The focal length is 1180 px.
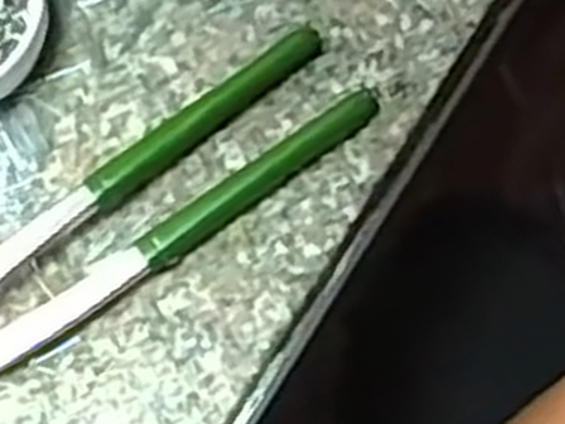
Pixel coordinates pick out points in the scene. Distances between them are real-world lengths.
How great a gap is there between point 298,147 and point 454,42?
0.074 m

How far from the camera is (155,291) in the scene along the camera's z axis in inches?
15.93

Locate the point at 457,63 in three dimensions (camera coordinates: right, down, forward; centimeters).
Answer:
(6.5, -5.5, 43.5)

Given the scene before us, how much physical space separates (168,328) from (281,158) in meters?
0.071

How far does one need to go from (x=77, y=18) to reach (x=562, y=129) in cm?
50.8

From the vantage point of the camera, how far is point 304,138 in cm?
41.5

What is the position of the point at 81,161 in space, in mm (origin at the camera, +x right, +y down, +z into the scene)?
(-72, -18, 427)

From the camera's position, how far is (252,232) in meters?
0.412

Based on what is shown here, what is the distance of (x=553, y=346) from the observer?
565 mm

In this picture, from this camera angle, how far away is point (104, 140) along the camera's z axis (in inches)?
16.92

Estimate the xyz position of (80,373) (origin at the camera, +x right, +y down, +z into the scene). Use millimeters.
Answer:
(-68, 54, 397)

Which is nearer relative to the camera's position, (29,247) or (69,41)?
(29,247)

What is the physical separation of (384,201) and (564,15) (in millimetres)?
457

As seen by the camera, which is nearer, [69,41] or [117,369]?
[117,369]

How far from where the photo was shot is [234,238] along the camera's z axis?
41.1cm

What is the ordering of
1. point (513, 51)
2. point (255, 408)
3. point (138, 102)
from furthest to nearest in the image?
point (513, 51) → point (138, 102) → point (255, 408)

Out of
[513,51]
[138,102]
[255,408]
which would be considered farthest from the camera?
[513,51]

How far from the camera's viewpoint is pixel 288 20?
0.444 meters

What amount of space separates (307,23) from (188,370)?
0.137 m

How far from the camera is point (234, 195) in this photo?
41.1cm

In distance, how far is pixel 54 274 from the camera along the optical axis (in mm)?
411

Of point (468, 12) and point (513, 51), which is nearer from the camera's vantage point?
point (468, 12)

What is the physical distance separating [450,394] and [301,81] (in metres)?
0.207
